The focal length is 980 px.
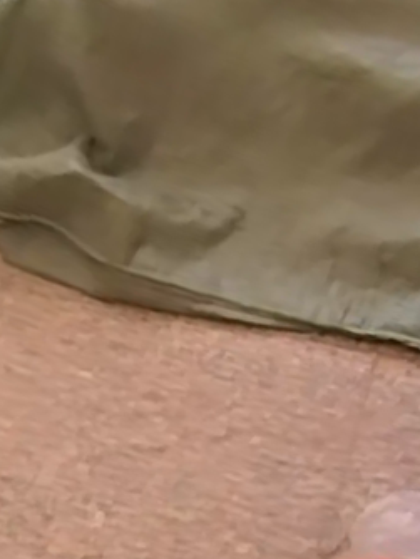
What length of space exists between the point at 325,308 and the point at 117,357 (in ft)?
0.83

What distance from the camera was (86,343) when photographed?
1175 mm

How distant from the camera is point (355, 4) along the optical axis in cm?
125.4

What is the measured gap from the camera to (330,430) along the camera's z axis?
1060 millimetres

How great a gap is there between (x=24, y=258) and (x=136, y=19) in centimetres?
32.9

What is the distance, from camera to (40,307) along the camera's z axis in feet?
4.01

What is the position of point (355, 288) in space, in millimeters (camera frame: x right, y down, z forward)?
(177, 11, 1185)

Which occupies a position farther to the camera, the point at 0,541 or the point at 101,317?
the point at 101,317

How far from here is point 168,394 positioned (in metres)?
1.11

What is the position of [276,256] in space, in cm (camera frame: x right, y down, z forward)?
(8.3, -2.7, 121.2)

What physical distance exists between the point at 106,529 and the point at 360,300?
408 mm

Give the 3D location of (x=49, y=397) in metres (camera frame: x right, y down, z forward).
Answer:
(-0.184, 0.136, 1.134)

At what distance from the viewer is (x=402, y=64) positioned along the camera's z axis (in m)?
1.22

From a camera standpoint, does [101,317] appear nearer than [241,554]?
No

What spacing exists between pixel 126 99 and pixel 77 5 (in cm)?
12.3

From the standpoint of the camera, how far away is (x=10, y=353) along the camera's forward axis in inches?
46.63

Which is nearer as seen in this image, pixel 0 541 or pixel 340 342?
pixel 0 541

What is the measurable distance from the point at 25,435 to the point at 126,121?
424 millimetres

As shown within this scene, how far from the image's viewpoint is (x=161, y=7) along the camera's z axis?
128.3 cm

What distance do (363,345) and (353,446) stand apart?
13.5 cm

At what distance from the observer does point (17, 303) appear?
1.24m
